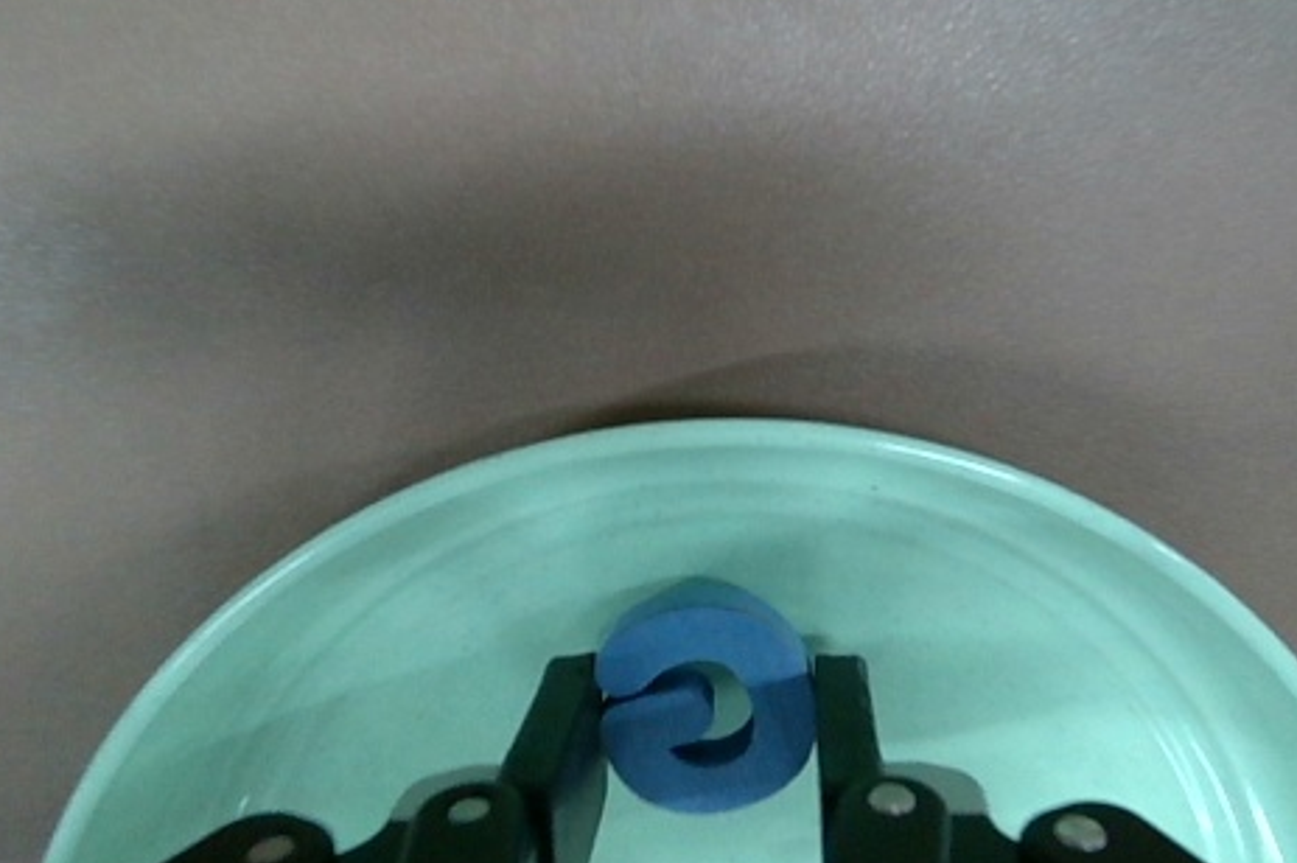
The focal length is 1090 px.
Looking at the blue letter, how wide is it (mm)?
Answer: Roughly 28 millimetres.
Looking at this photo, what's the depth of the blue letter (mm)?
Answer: Looks like 147 millimetres.
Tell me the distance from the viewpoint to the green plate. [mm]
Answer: Around 160 millimetres.
